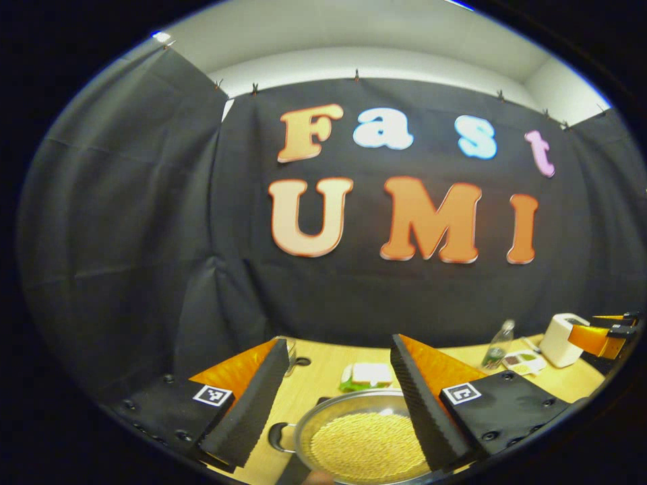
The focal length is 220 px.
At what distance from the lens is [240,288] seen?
0.847 meters

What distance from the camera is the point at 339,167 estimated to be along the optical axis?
0.743m

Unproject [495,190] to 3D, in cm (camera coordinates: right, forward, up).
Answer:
(63.1, 59.1, 22.3)

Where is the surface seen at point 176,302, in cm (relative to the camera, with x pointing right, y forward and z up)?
(-52.7, 60.9, -23.5)

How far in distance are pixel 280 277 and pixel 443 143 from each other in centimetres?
85.9

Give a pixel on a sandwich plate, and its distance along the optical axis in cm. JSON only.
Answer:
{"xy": [365, 374], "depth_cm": 45.8}

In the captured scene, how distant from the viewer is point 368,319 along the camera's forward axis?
725 millimetres

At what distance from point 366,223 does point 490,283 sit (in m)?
0.541

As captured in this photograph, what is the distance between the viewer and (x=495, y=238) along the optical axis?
1.971 feet

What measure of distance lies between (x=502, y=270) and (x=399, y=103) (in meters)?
0.858

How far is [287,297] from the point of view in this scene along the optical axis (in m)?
0.810

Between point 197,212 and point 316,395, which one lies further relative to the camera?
point 197,212

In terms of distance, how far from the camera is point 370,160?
71.2 cm

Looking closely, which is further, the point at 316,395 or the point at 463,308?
the point at 463,308

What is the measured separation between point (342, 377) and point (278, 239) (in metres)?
0.588

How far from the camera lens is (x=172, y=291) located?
605 millimetres

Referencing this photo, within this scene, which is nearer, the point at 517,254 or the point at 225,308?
the point at 517,254

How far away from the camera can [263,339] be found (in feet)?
2.835

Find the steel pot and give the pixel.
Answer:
(362, 444)
